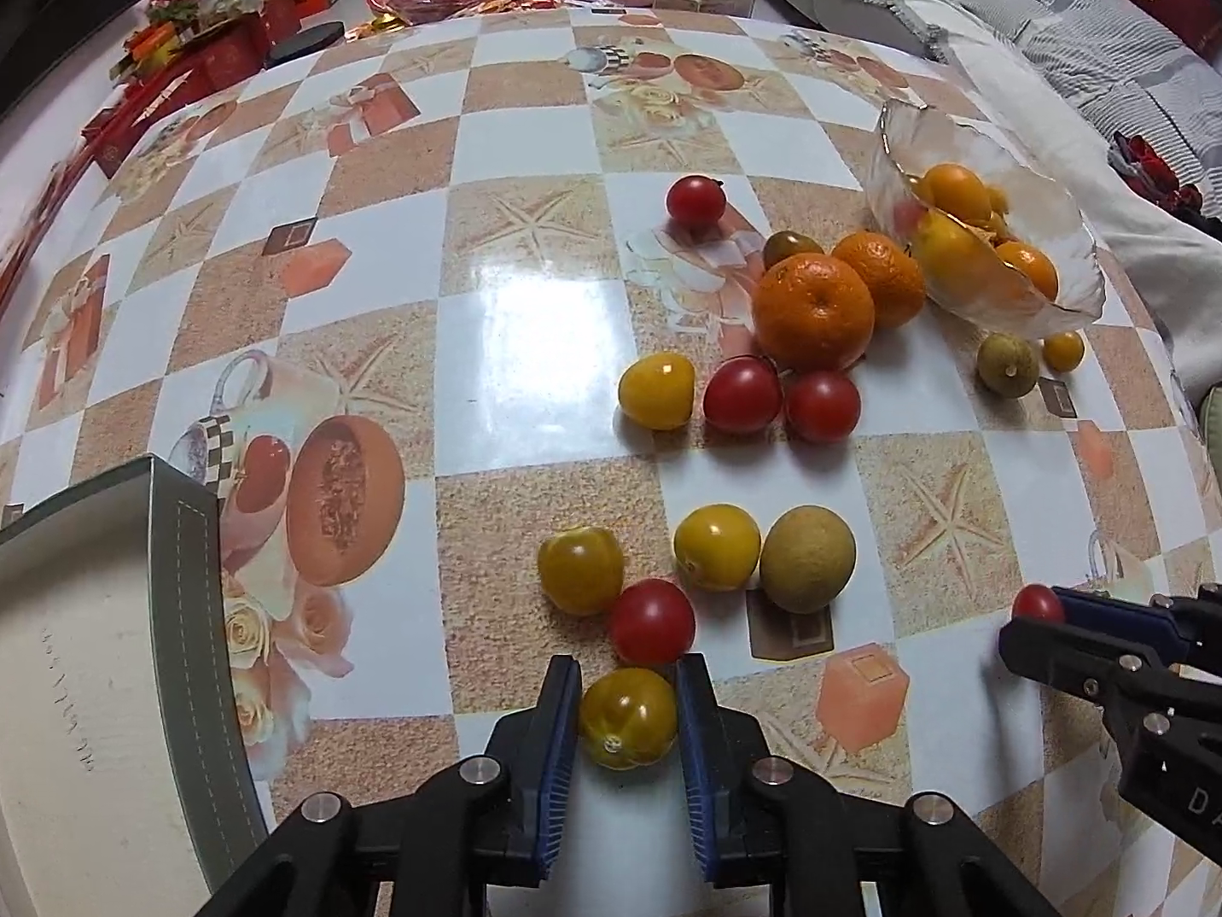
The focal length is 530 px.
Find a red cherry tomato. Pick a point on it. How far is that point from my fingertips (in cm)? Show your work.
Where the fingertips would meet: pixel (627, 671), depth ≈ 13.1 cm
Red cherry tomato: pixel (654, 616), depth ≈ 12.1 cm
Forward = object depth − fingertip depth = 12.1 − 13.1 = -1.0 cm
Right of the fingertips ≈ 0.6 cm
Down from the fingertips ≈ -1.6 cm
Straight-line distance = √(forward² + right² + down²) = √((-1.0)² + 0.6² + (-1.6)²) = 2.0 cm
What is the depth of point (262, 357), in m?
0.149
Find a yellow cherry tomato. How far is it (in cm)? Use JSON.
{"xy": [630, 720], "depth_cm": 11.1}
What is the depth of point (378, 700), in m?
0.126
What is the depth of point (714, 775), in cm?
7.5
